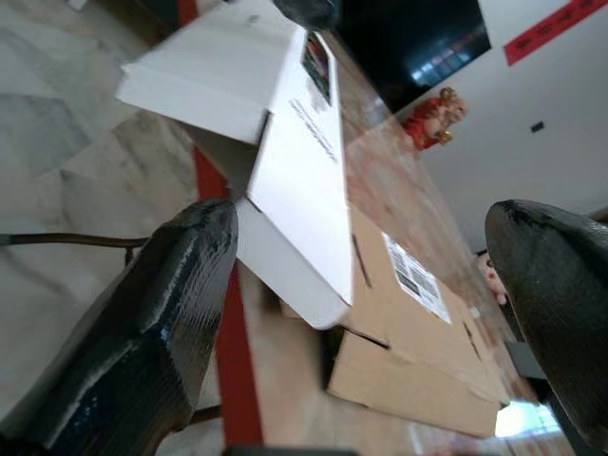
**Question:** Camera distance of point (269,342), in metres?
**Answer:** 0.15m

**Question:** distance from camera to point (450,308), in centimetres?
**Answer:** 33cm

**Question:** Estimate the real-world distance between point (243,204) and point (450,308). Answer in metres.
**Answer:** 0.27m

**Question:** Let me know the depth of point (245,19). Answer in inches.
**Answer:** 9in

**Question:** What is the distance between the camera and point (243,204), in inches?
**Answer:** 4in

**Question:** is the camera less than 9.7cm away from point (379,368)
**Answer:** nope

